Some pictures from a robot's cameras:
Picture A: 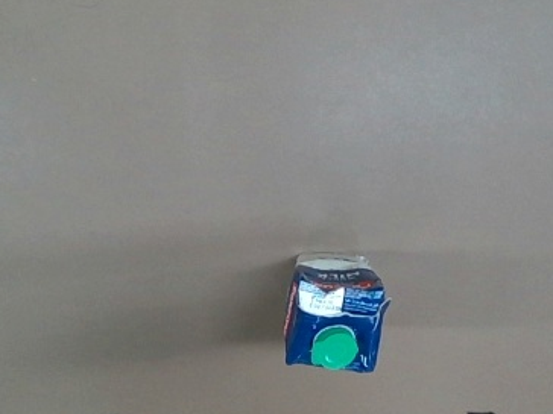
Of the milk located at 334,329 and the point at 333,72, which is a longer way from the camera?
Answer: The point at 333,72
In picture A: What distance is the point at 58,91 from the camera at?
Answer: Approximately 0.635 m
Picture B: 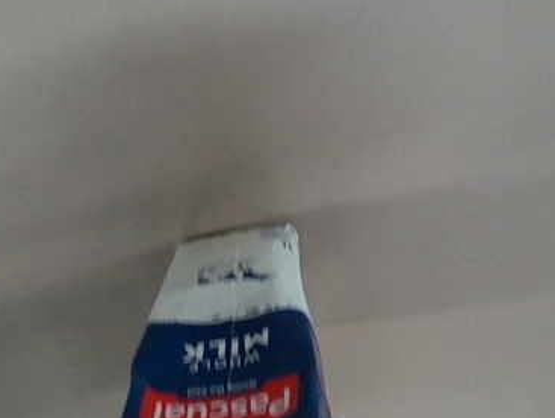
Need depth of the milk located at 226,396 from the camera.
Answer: Approximately 0.201 m
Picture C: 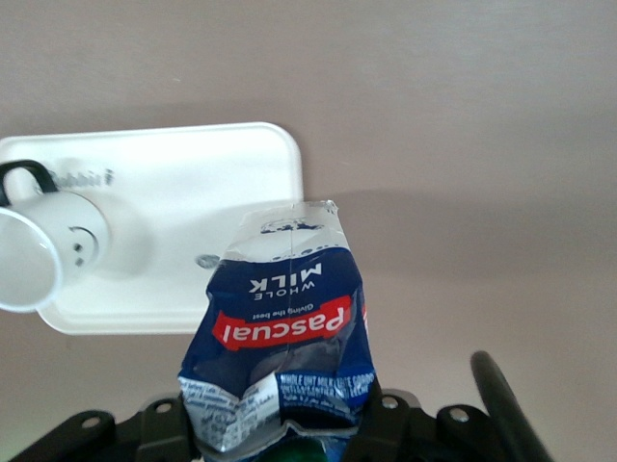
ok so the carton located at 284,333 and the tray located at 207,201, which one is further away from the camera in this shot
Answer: The tray
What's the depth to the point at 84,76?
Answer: Approximately 0.339 m
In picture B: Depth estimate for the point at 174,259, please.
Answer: Approximately 0.333 m
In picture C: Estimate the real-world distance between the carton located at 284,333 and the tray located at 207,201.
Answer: Approximately 0.271 m
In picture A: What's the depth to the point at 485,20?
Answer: Approximately 0.585 m
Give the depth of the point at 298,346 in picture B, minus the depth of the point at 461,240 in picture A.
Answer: -0.389 m
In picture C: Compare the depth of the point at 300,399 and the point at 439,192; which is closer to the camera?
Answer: The point at 300,399
